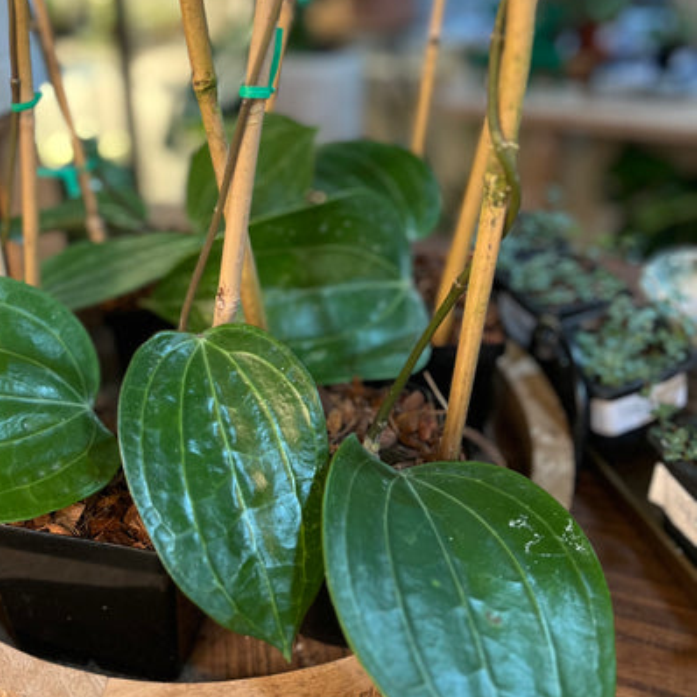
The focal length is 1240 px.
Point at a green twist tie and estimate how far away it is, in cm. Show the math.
Pixel: (274, 72)
Edges: (253, 100), (281, 28)
Size in pixels = √((281 − 253)² + (100 − 28)²) = 77 px
Physical size ≈ 2.8 cm
Depth = focal length × physical size ÷ size in pixels = 1240 × 2.8 ÷ 77 = 45.1 cm
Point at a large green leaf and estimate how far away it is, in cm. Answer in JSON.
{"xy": [475, 620], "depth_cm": 42.7}
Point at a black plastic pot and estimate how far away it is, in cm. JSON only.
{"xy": [90, 601], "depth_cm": 51.7}
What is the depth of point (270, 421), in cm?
46.6
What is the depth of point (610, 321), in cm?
67.4
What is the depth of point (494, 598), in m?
0.43
